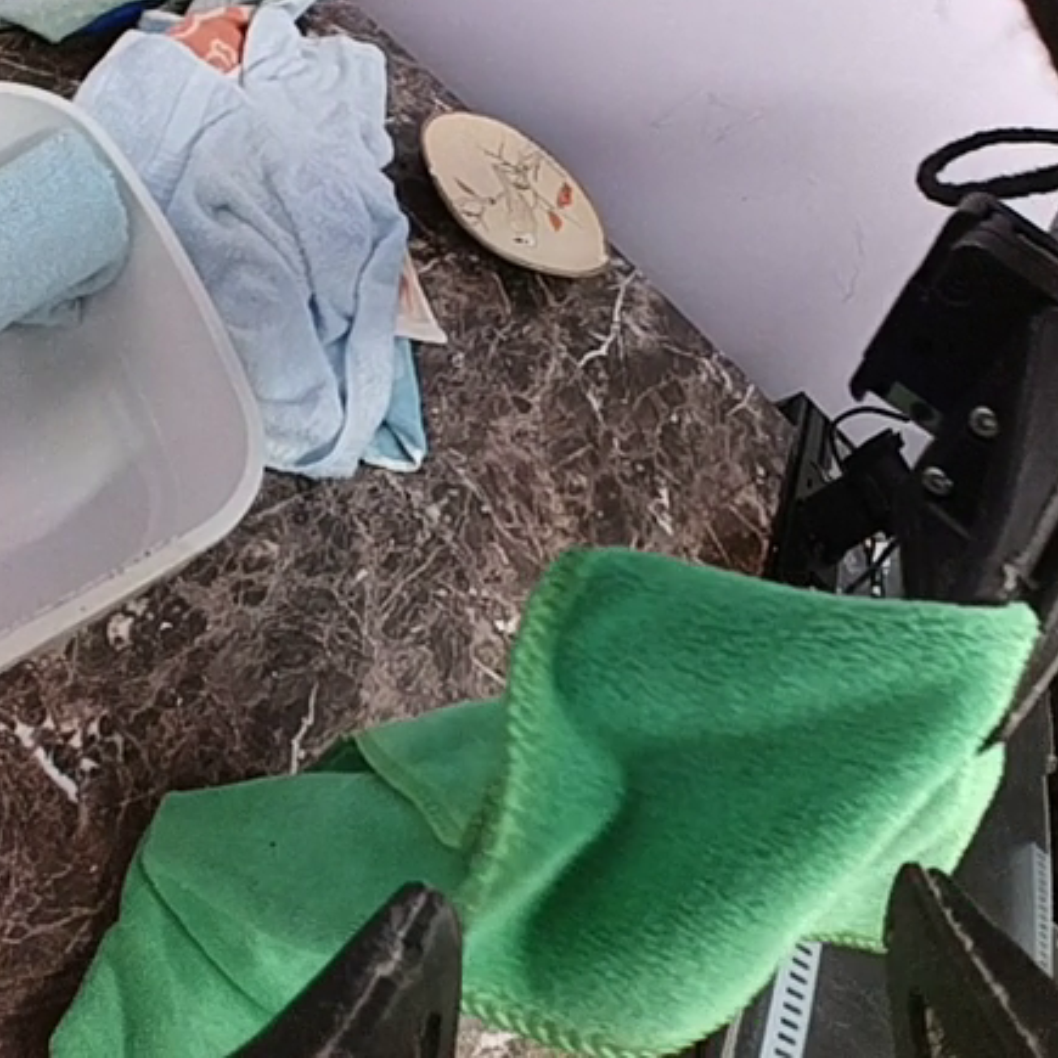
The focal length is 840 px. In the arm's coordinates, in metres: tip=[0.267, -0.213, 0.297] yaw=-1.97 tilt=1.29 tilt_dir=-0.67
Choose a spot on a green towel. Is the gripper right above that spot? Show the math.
Green towel: pixel (706, 777)
Spot straight below the gripper: (545, 949)
Gap right in the image ≈ 0.012 m
Gap up in the image ≈ 0.025 m
Image right, in the arm's axes = (cos(yaw), sin(yaw)) = (cos(-1.97), sin(-1.97)) = (-0.389, -0.921)
Image up, in the arm's axes = (-sin(yaw), cos(yaw)) = (0.921, -0.389)
Move = gap right × image right + gap up × image up = 0.012 × (-0.389, -0.921) + 0.025 × (0.921, -0.389) = (0.018, -0.021) m
Target = tip + move = (0.267, -0.213) + (0.018, -0.021) = (0.285, -0.234) m
Length of the move = √(0.018² + (-0.021)²) = 0.028 m
Lined up (within 0.02 m)? 0.028 ≥ 0.02, so no
